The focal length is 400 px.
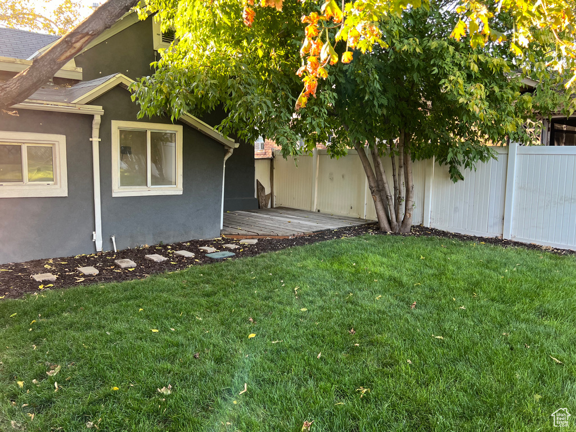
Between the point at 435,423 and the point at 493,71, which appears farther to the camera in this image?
the point at 493,71

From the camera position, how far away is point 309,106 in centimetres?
656

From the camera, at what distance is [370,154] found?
978cm

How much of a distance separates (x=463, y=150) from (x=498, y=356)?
5098 mm

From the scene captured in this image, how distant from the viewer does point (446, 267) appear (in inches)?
217

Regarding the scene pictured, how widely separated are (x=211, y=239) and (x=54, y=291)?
354 centimetres

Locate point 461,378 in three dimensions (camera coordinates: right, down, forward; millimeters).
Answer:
(1207, 1129, 2801)

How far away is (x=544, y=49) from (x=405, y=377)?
6302 millimetres

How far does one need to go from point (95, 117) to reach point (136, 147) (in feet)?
3.05

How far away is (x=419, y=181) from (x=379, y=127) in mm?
2031

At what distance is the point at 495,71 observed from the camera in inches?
241

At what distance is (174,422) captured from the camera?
241 centimetres

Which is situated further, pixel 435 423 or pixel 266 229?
pixel 266 229

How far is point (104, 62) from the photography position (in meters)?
8.79

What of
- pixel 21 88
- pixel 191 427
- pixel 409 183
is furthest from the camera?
pixel 409 183

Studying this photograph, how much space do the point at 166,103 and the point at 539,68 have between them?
5.93 meters

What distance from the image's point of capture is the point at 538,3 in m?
2.86

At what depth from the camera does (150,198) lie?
7.24m

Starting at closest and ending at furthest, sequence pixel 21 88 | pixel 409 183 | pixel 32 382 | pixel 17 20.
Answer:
pixel 32 382 < pixel 21 88 < pixel 409 183 < pixel 17 20

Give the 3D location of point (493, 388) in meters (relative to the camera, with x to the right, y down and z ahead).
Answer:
(1.36, 1.14, 2.66)

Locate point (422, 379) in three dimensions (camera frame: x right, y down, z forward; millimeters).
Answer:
(931, 1134, 2793)

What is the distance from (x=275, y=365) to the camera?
3008mm

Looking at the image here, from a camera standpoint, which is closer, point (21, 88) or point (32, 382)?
point (32, 382)
